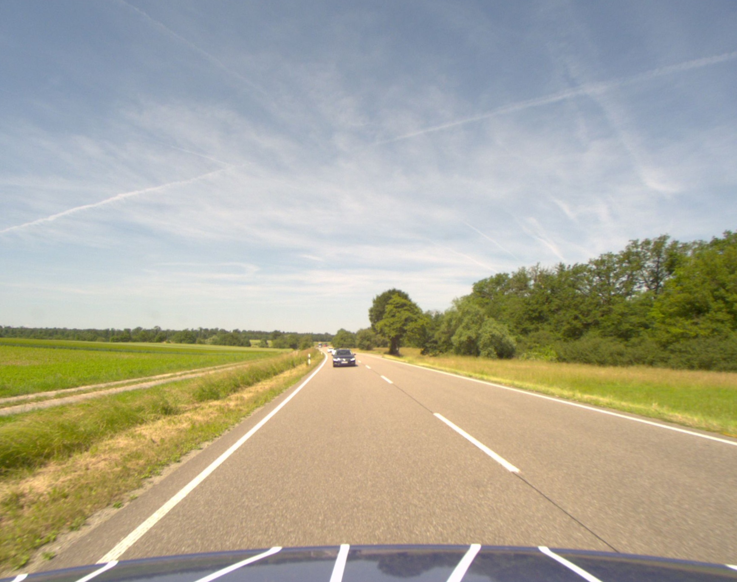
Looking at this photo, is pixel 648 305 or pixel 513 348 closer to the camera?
pixel 648 305

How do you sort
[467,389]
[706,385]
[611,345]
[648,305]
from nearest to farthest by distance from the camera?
[467,389] → [706,385] → [611,345] → [648,305]

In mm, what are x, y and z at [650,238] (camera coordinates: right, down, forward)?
(48384, -8434, 72131)

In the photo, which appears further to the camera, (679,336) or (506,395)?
(679,336)

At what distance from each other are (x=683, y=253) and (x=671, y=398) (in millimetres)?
57936

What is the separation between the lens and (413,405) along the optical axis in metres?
10.5

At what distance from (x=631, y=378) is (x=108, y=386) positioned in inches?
1233

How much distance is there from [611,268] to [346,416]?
78.1 m

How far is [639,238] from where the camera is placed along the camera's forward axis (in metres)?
74.2

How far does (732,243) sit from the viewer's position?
196 ft

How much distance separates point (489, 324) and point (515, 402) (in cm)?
6383

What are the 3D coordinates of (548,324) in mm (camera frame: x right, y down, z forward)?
(35726, 7151, 79591)

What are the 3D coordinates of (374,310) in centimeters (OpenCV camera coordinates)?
(93, 406, 7689)

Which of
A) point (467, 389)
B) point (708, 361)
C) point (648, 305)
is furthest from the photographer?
point (648, 305)

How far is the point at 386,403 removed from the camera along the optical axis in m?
10.8

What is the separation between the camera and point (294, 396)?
1315 centimetres

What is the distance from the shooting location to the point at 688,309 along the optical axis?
185ft

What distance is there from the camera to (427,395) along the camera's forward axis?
12633 mm

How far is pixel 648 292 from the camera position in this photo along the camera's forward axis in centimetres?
6589

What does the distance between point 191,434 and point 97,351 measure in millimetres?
54139

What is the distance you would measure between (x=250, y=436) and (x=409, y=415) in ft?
12.4

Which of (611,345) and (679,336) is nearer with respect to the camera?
(679,336)

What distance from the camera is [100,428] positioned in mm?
6646
